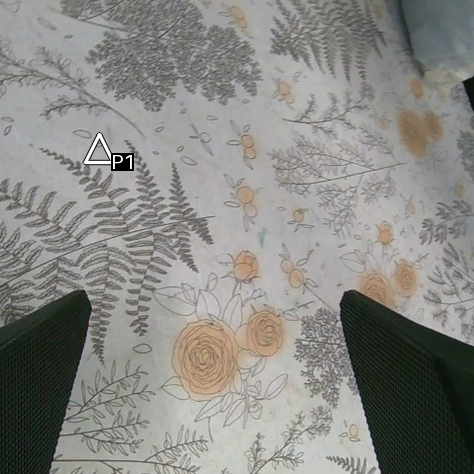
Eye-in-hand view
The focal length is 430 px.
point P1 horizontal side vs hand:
Left
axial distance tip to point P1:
9.1 cm
